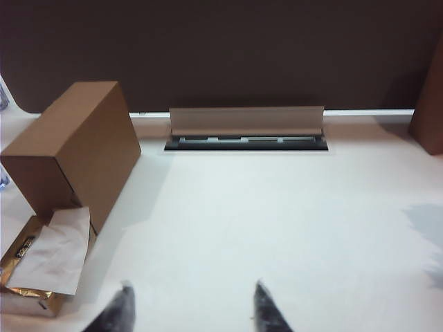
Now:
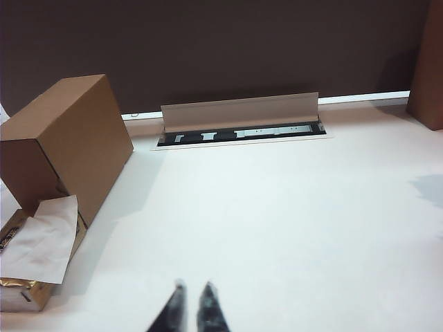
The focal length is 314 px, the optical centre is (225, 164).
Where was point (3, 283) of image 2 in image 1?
[22, 293]
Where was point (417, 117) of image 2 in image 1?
[417, 139]
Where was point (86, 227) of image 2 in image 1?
[96, 234]
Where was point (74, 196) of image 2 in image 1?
[86, 208]
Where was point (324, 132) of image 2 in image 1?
[327, 148]
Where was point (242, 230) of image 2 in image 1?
[243, 248]
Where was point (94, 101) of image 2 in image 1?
[107, 111]
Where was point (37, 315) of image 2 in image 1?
[51, 320]
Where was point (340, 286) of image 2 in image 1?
[330, 312]
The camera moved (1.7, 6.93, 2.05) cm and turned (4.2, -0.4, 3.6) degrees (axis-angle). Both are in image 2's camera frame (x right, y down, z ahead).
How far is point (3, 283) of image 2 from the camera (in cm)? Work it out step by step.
In image 1: (22, 293)
Lens distortion: small
With the camera's turn undone = (22, 293) rotated by (-4.2, 0.4, -3.6) degrees = (27, 333)
Parallax in y = 333 - 283 = 50 px
Pixels from centre = 333 - 164 = 169 px
Depth = (focal length * move down - pixels from centre * move ahead) / parallax = (314 * 6.93 - 169 * 2.05) / 50 = (2176.02 - 346.45) / 50 = 1829.57 / 50 = 36.6 cm
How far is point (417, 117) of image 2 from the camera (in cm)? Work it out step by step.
In image 1: (417, 139)
Lens distortion: small
With the camera's turn undone = (417, 139) rotated by (-4.2, 0.4, -3.6) degrees = (418, 150)
Parallax in y = 150 - 117 = 33 px
Pixels from centre = 150 - 164 = -14 px
Depth = (focal length * move down - pixels from centre * move ahead) / parallax = (314 * 6.93 - (-14) * 2.05) / 33 = (2176.02 - (-28.7)) / 33 = 2204.72 / 33 = 66.8 cm
